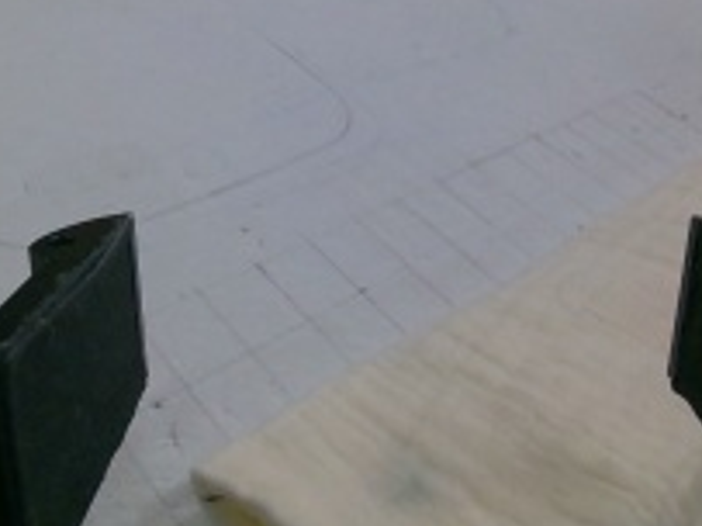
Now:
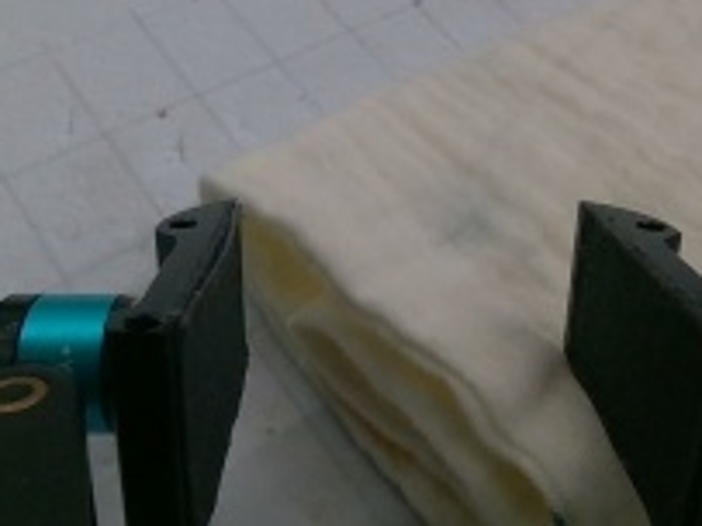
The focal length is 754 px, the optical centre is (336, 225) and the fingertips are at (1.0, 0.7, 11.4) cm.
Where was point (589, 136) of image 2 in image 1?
[499, 406]
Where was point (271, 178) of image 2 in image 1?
[245, 465]
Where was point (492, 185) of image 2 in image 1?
[425, 453]
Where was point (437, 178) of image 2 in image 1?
[381, 451]
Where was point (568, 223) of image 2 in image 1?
[489, 480]
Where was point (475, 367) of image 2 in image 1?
out of view
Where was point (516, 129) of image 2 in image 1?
[442, 404]
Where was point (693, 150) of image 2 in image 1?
[582, 412]
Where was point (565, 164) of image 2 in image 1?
[482, 430]
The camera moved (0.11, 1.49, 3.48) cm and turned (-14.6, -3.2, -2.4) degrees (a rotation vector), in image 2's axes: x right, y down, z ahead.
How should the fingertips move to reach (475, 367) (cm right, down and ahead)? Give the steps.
Same point in image 1: out of view, so can't triangulate
Estimated depth ≈ 8.8 cm
Right of the camera = (x − centre x) × depth / focal length = (475 − 336) × 8.8 / 754 = 1.6 cm
Down from the camera = (y − centre y) × depth / focal length = (367 − 225) × 8.8 / 754 = 1.7 cm
From the fingertips = (right, down, depth) − fingertips = (1.6, 1.7, 8.8) − (1.0, 0.7, 11.4) = (0.6, 1.0, -2.6) cm
Would closing now pinch that exact spot? maybe
